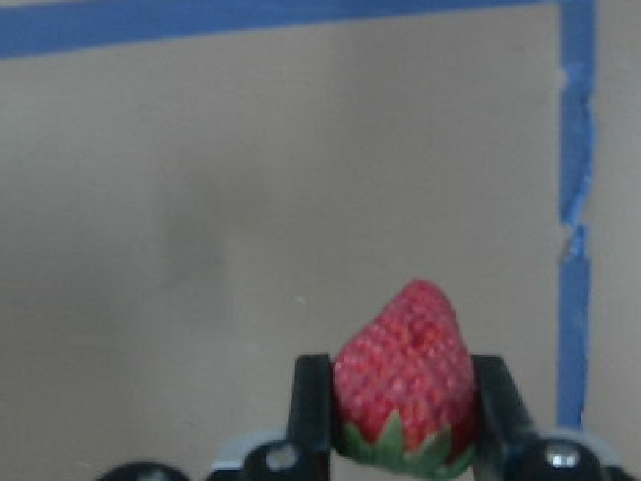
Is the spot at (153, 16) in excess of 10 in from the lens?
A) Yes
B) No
B
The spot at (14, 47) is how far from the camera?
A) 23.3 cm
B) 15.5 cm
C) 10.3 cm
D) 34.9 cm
B
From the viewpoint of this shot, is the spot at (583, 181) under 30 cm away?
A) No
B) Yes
B
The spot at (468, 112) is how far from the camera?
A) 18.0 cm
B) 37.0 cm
A
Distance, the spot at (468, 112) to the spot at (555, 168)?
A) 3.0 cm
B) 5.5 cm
A
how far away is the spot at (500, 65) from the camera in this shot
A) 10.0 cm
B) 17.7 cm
B
